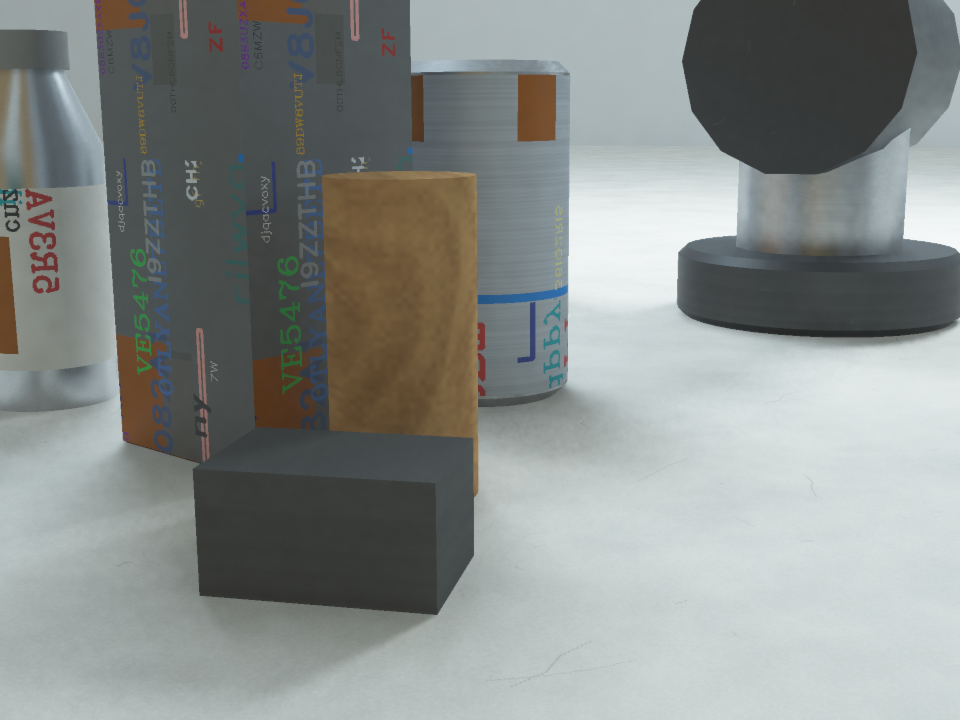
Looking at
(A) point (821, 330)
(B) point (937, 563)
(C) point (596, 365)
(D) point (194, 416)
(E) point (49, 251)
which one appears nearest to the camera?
(B) point (937, 563)

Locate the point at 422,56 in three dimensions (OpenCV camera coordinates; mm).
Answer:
(-164, -867, 3551)

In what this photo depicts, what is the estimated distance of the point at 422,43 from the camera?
3.543m

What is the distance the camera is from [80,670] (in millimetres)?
240

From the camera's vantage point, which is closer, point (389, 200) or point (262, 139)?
point (389, 200)

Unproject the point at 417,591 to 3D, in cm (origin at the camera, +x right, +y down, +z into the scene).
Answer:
(-1.3, 4.9, 26.5)

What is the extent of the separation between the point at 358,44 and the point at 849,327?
30.1cm

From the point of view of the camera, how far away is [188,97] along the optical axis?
354 millimetres

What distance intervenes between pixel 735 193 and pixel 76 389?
1.186 meters

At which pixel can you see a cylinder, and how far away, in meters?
(402, 303), 0.320 meters

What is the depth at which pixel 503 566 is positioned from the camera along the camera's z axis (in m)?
0.293

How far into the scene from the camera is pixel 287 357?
14.32 inches

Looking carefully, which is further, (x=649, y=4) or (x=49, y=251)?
(x=649, y=4)

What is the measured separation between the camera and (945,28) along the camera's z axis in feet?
2.005

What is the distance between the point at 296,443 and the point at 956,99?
3042 millimetres

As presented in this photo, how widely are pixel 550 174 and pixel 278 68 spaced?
0.405ft

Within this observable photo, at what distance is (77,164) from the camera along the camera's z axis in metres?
0.439

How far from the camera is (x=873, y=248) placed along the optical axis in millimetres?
600
